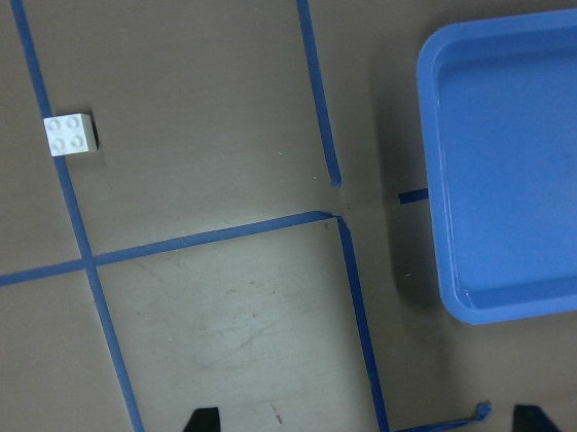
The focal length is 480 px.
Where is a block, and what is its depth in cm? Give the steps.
Position in the image: (69, 133)
Opposite edges: (67, 116), (72, 152)
Size in the image = √((72 − 67)² + (152 − 116)²) = 36 px
Real size ≈ 3.1 cm
Distance = focal length × real size ÷ size in the image = 480 × 3.1 ÷ 36 = 41.3 cm
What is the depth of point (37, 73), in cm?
41.6
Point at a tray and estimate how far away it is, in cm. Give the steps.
Position in the image: (540, 102)
Opposite edges: (535, 14), (565, 309)
Size in the image = √((565 − 535)² + (309 − 14)²) = 297 px
Real size ≈ 26.2 cm
Distance = focal length × real size ÷ size in the image = 480 × 26.2 ÷ 297 = 42.3 cm
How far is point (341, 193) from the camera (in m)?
0.45
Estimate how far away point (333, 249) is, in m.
0.46
